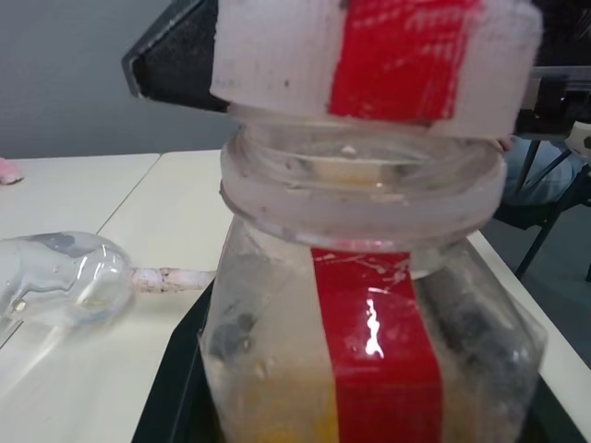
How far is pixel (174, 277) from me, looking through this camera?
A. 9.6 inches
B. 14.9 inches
A

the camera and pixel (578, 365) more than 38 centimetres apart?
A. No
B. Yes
A

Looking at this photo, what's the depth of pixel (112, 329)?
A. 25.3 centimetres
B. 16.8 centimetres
A

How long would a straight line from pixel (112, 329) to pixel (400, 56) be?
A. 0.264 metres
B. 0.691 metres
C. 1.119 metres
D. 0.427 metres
A

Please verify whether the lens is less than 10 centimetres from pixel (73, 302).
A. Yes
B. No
B

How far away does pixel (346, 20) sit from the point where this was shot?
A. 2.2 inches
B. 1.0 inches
A

